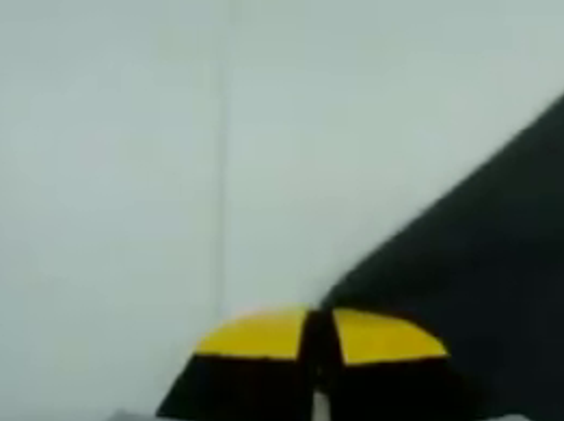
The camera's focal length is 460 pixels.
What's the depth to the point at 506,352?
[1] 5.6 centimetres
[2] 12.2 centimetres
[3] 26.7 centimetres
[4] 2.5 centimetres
[2]
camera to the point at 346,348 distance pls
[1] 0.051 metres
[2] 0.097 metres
[2]
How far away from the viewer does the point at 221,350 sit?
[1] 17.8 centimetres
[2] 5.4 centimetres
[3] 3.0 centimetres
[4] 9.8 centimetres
[4]
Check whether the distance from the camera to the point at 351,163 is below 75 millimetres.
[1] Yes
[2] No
[2]
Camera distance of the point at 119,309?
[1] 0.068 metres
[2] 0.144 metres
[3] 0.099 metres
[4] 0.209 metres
[2]
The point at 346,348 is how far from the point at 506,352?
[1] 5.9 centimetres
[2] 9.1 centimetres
[1]
